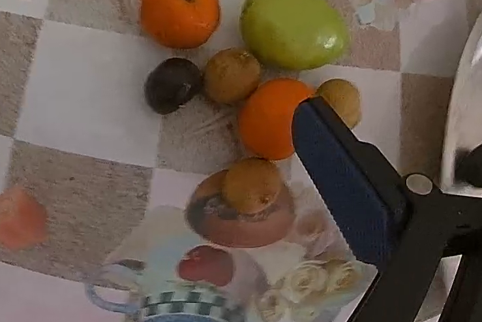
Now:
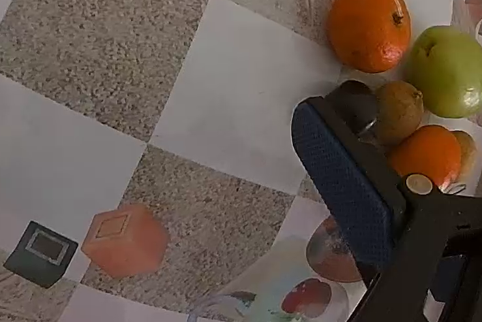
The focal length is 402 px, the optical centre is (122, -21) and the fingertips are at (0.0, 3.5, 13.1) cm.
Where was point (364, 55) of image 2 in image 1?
[164, 34]
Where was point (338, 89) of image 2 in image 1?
[157, 68]
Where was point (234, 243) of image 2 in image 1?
[106, 214]
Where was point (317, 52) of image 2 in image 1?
[143, 43]
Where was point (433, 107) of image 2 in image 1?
[274, 63]
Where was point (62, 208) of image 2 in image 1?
out of view
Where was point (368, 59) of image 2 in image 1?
[167, 36]
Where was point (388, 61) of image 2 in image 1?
[193, 33]
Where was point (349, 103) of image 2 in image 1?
[160, 75]
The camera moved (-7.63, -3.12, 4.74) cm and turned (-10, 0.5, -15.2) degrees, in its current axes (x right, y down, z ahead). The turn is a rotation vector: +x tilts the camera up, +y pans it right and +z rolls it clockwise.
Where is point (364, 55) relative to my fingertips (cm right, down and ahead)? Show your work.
Match in image 1: (164, 34)
Lens distortion: too large to triangulate
Depth by eye: about 13.0 cm
Right of the camera: about 9.2 cm
Down from the camera: about 2.9 cm
From the fingertips = (right, down, depth) - fingertips = (9.2, 2.9, 13.0) - (0.0, 3.5, 13.1) = (9.2, -0.6, -0.1) cm
Is that point where the fingertips would close? no
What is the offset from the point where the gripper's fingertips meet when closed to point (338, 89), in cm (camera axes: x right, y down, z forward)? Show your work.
Match in image 1: (157, 68)
Lens distortion: too large to triangulate
Depth by eye: about 13.3 cm
Right of the camera: about 8.2 cm
Down from the camera: about 4.2 cm
From the fingertips = (right, down, depth) - fingertips = (8.2, 4.2, 13.3) - (0.0, 3.5, 13.1) = (8.2, 0.7, 0.2) cm
Is that point where the fingertips would close? no
